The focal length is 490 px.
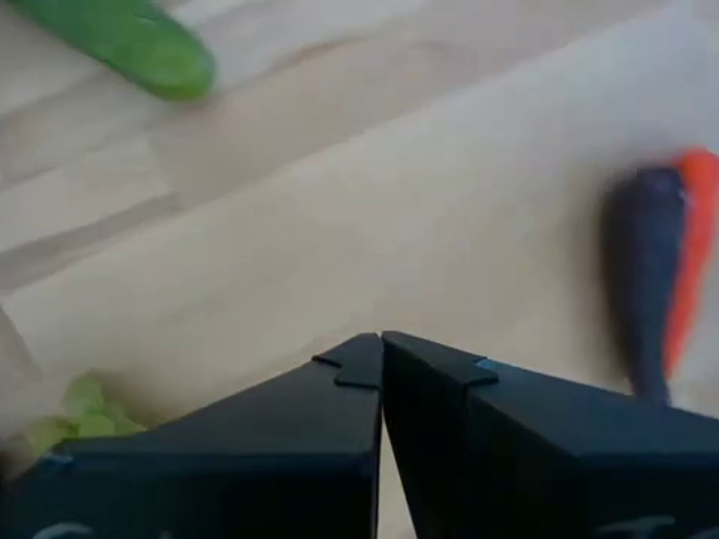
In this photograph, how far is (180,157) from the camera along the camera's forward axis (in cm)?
24.7

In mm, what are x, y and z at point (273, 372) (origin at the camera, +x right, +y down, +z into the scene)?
(-50, 59, 275)

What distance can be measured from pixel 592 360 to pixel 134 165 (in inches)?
11.83

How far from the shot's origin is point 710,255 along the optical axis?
0.330 meters

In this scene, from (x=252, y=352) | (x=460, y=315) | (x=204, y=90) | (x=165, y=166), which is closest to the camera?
(x=204, y=90)

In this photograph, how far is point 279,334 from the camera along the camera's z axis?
273 millimetres

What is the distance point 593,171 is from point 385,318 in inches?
6.09

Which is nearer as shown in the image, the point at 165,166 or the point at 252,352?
the point at 165,166

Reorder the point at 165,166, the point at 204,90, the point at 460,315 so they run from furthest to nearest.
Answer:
the point at 460,315, the point at 165,166, the point at 204,90

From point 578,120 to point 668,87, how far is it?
6.2 cm

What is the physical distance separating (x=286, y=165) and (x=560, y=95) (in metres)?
0.165

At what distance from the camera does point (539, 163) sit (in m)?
0.293

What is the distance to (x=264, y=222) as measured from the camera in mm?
262

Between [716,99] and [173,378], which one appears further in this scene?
[716,99]

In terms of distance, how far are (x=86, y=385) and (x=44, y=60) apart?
0.535 feet

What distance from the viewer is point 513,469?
0.053 m

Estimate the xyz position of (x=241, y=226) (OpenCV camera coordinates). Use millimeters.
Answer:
(-64, -23, 260)

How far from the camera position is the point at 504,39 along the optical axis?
277 millimetres

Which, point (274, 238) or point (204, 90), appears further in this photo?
point (274, 238)

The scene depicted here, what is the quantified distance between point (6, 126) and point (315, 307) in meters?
0.181

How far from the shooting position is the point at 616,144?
0.302 metres

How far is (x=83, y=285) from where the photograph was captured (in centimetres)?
24.5

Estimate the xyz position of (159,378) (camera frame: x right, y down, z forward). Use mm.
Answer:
(-111, 60, 261)
